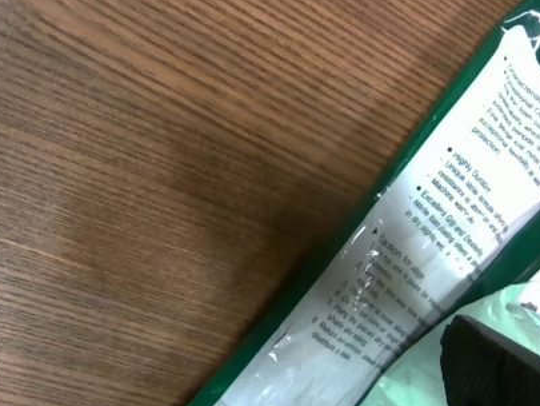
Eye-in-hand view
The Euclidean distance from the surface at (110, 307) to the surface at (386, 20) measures 125 millimetres.
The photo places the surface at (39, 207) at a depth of 120 millimetres.
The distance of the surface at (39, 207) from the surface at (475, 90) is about 140 millimetres.
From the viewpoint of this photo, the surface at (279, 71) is 132 millimetres away.
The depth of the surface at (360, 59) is 139 millimetres.
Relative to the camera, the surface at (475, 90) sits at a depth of 144 millimetres.
